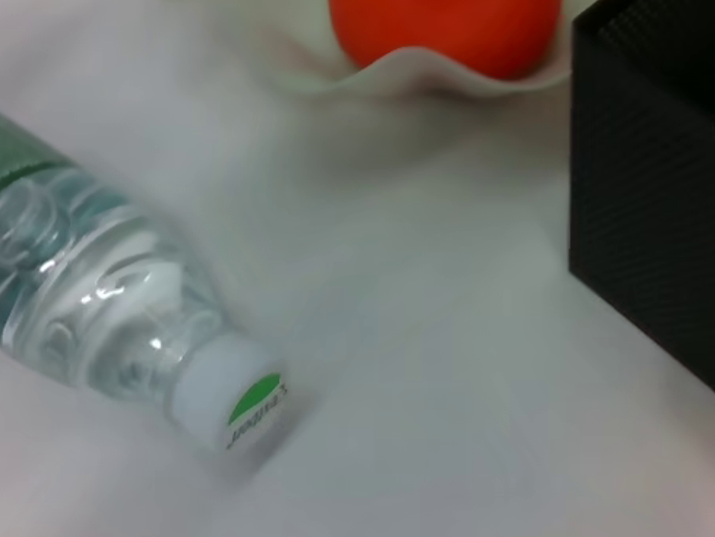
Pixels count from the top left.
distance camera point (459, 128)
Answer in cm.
about 32.2 centimeters

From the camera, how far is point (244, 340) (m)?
about 0.253 meters

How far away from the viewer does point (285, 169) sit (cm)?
about 32.8 centimeters

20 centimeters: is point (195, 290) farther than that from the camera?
yep

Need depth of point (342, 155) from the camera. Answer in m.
about 0.326 meters

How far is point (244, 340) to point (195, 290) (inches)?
about 1.0 inches

